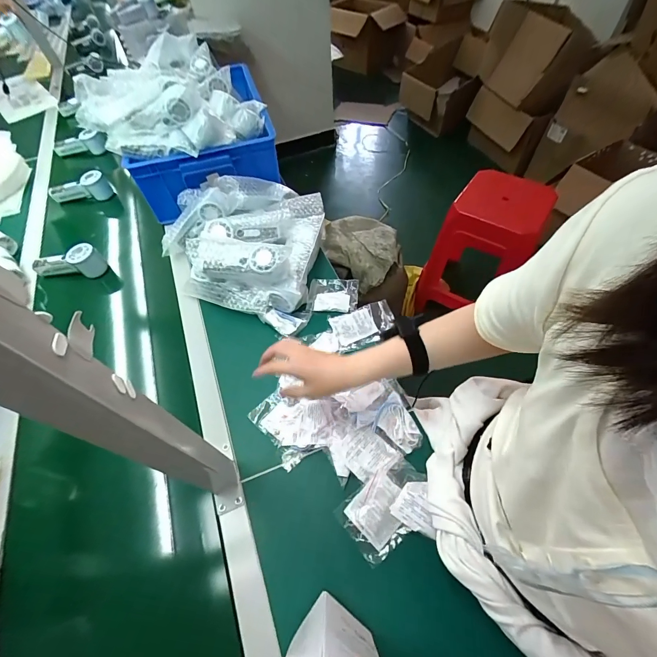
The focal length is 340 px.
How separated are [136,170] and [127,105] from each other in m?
0.14

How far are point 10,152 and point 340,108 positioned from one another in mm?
2038

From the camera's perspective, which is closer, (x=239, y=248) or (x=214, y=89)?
(x=239, y=248)

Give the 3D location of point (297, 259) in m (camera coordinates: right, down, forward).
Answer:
(-0.063, -0.138, 0.674)

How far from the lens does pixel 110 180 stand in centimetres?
115.5

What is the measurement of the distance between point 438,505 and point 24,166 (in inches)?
51.99

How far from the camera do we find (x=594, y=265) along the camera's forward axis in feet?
0.63

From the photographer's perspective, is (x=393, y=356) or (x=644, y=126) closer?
(x=393, y=356)

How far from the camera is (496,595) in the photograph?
36.4 centimetres

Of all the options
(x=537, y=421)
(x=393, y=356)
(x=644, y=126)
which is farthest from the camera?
(x=644, y=126)

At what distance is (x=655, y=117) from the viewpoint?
1339mm

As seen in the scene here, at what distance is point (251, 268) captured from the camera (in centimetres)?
62.4

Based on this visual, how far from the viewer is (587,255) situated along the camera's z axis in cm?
19.7

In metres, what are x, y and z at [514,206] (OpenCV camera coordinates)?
(0.607, -0.396, 1.098)

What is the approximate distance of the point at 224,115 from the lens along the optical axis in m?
0.74

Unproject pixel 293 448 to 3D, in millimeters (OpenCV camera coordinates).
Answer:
(-55, 190, 532)

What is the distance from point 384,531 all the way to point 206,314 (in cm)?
50.4

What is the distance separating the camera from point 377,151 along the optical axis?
2.23 metres

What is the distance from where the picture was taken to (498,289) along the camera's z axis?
0.29 metres

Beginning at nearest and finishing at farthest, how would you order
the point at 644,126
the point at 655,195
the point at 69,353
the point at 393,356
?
the point at 655,195 → the point at 69,353 → the point at 393,356 → the point at 644,126

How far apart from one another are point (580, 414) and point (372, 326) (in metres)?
0.46

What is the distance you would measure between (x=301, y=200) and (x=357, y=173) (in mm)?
1498
